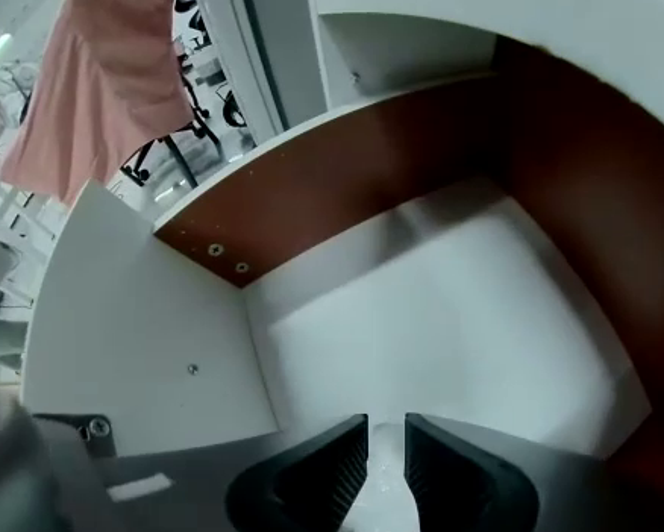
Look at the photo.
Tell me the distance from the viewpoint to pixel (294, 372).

Around 6.7 inches.

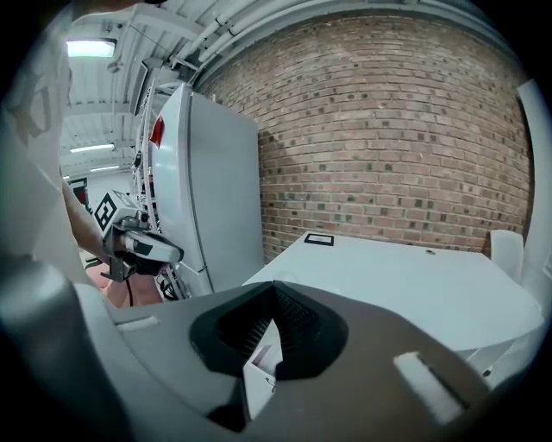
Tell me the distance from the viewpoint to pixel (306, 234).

Around 31.0 inches.

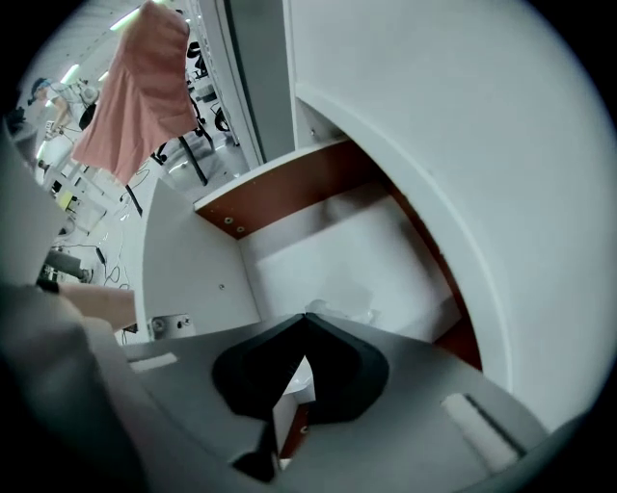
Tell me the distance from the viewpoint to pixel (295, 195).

Around 8.1 inches.

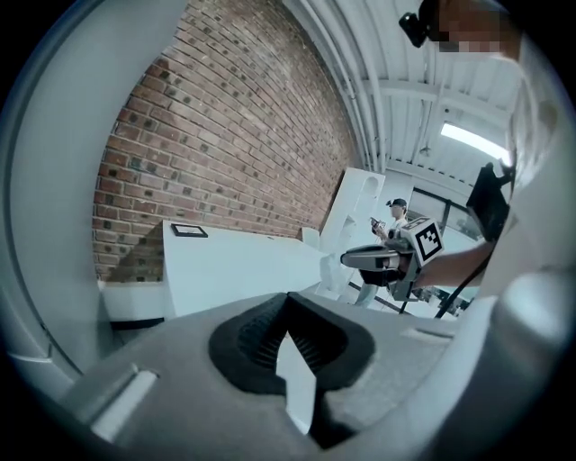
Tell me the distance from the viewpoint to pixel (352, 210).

Around 66.8 inches.

